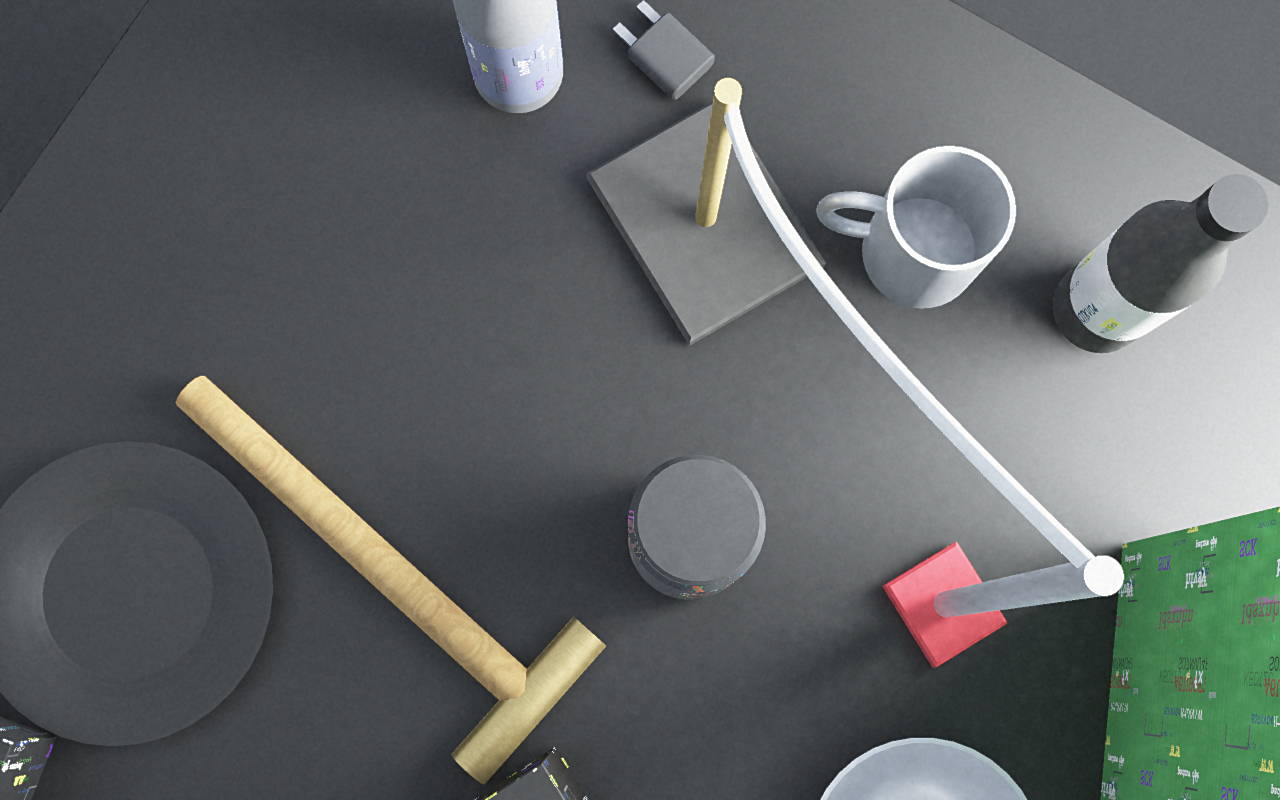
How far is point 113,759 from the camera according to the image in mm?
948

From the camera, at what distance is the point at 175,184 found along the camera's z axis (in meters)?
1.009

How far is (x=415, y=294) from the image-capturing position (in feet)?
3.273

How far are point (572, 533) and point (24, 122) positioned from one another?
1033mm

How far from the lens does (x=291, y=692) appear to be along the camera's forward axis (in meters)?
0.955

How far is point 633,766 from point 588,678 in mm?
60

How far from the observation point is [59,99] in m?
1.700

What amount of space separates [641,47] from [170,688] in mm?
499

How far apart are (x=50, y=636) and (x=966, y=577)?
1.853 ft

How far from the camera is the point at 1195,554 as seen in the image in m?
0.844

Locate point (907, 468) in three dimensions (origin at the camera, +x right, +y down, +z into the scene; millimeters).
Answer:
(169, 43, 982)

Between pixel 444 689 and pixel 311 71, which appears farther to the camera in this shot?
pixel 311 71

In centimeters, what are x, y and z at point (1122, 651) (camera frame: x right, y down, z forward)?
(29.4, 15.3, 94.5)

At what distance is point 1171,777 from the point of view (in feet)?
2.733

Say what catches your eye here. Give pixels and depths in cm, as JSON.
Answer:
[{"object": "bottle", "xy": [1155, 265], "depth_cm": 84.1}, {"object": "mug", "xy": [934, 221], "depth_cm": 100.5}]

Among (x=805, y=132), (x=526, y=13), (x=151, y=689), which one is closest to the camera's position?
(x=526, y=13)

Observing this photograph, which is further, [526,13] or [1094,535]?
[1094,535]

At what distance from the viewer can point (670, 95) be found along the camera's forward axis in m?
1.010
